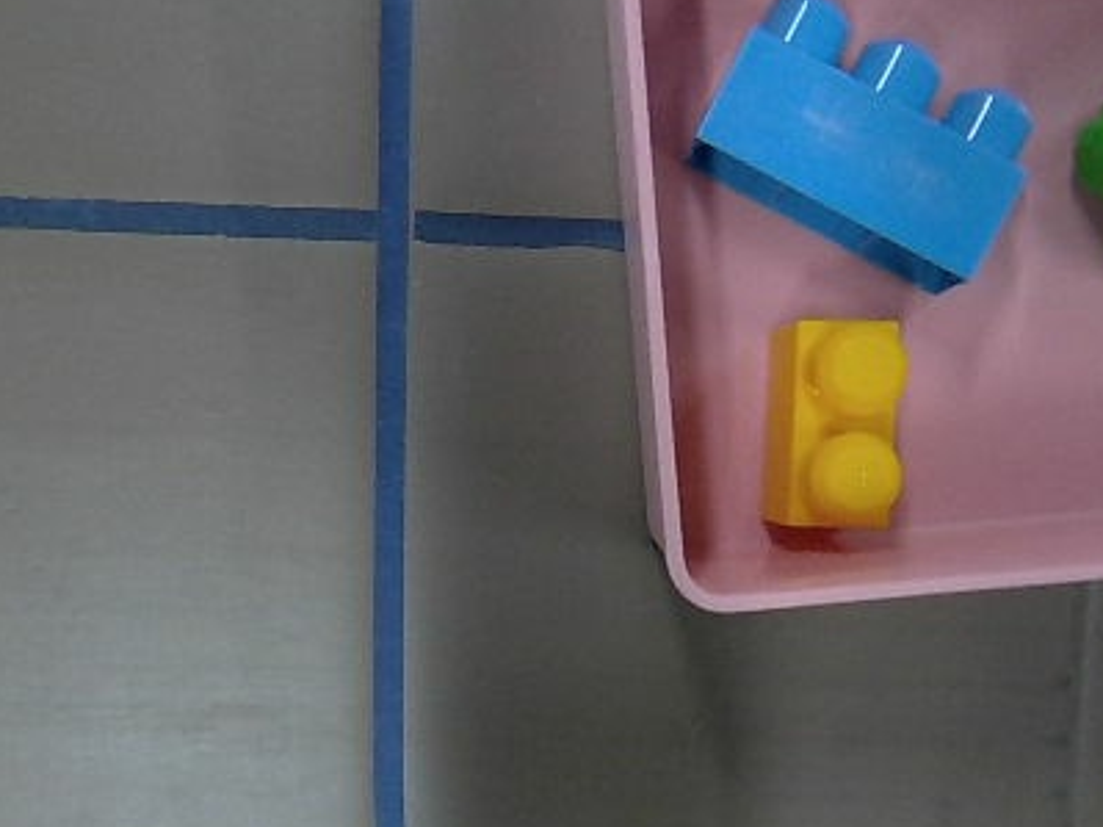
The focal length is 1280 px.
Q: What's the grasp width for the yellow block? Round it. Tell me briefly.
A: Probably around 0.04 m.
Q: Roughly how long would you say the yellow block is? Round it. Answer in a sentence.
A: I'd put the yellow block at 0.06 m.
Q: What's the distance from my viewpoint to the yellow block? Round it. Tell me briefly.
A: Approximately 0.37 m.
